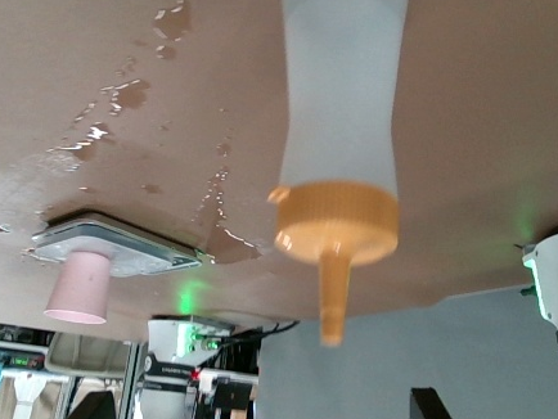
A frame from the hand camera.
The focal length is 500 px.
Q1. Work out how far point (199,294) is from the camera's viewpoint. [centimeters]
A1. 107.1 cm

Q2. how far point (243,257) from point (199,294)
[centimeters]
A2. 32.1 cm

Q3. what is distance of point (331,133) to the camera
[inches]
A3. 8.3 in

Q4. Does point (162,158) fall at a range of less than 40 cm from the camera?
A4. No

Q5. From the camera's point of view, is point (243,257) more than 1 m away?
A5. No

